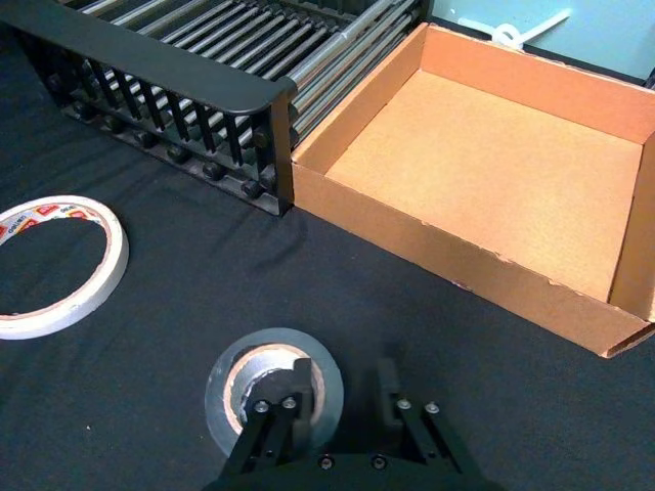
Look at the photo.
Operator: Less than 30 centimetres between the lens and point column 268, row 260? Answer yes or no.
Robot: Yes.
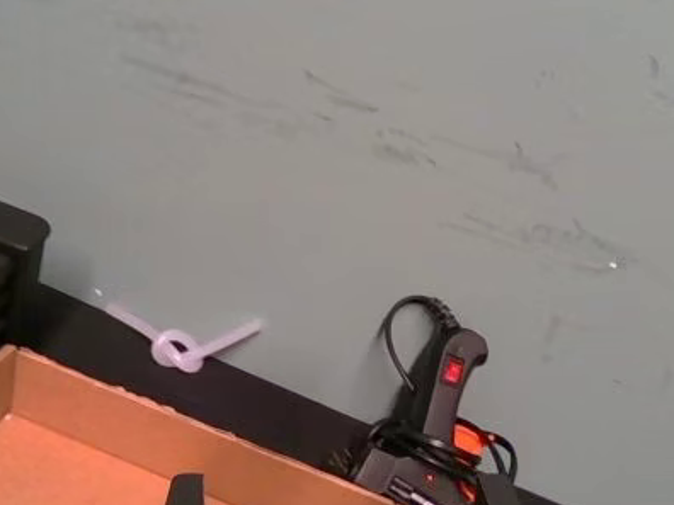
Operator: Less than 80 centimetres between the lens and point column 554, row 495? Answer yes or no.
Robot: Yes.
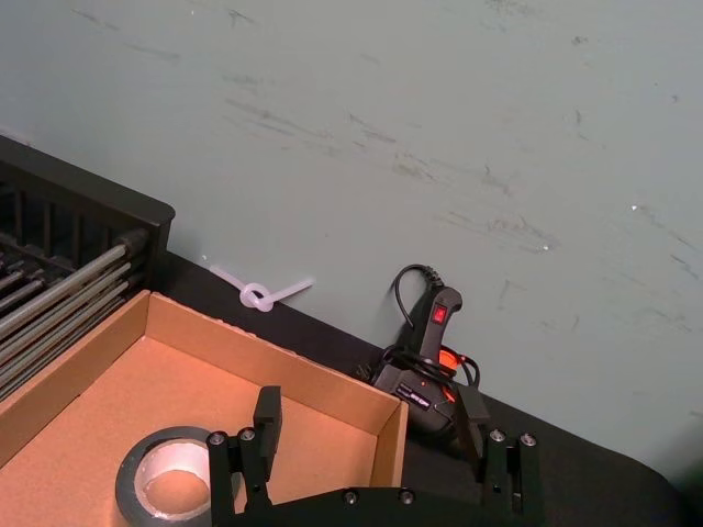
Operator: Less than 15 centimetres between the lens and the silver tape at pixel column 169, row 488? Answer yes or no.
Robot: No.
